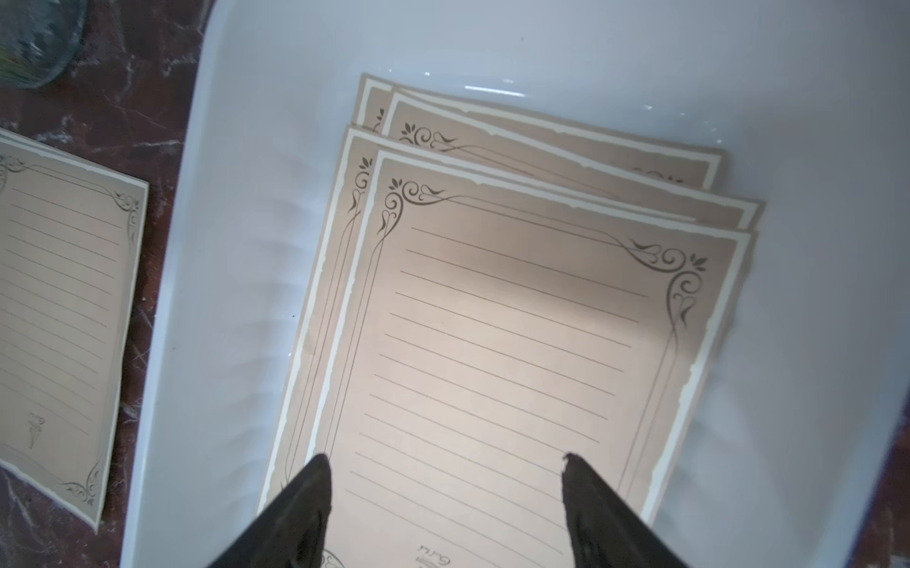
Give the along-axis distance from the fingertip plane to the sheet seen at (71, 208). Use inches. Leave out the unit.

7.1

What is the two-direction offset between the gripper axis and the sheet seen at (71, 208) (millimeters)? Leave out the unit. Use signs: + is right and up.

-290, 28

